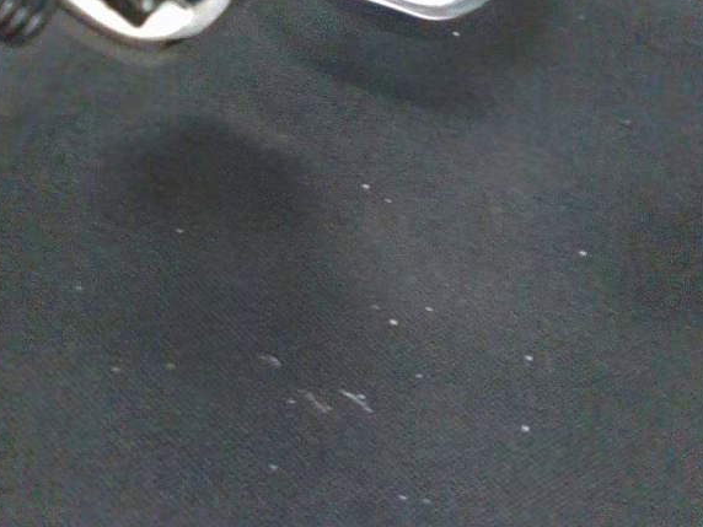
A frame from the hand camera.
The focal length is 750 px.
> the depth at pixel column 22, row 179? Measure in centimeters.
about 12.8 centimeters
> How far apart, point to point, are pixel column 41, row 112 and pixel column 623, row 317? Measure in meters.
about 0.110 meters
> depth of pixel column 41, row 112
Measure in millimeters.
about 133 millimeters
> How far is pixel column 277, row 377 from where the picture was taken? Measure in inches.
about 4.8 inches
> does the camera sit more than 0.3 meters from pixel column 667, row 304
no
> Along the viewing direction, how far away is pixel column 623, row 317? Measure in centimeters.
about 13.5 centimeters
